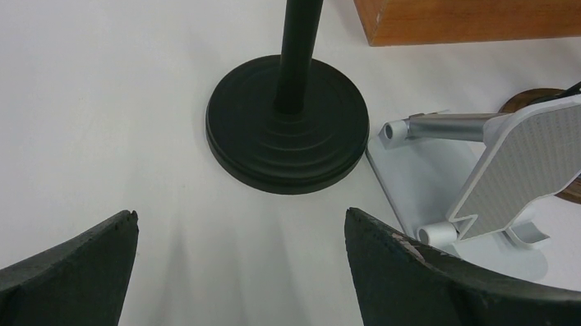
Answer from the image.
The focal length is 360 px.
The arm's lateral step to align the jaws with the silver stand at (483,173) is 0.100 meters right.
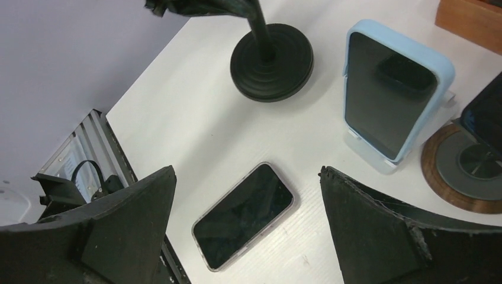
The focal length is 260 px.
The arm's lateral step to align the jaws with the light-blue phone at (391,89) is 0.107 meters right.
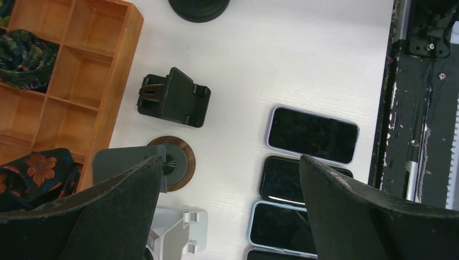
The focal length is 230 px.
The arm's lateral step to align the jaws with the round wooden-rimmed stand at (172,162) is 0.097 meters left.
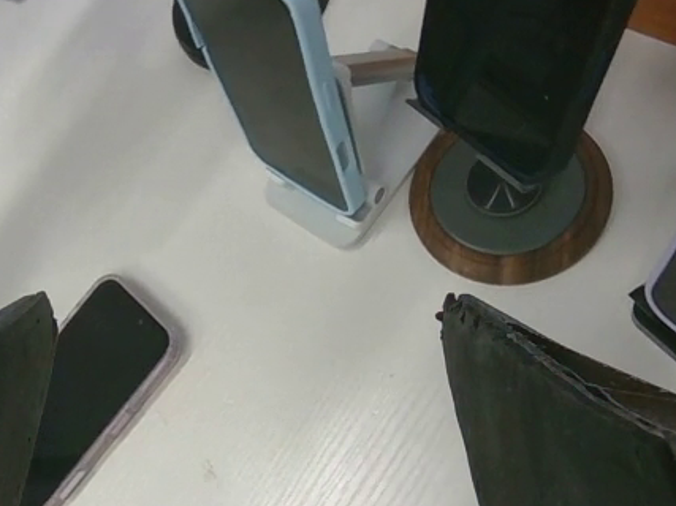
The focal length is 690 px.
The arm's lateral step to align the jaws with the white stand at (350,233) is 0.053 meters right.
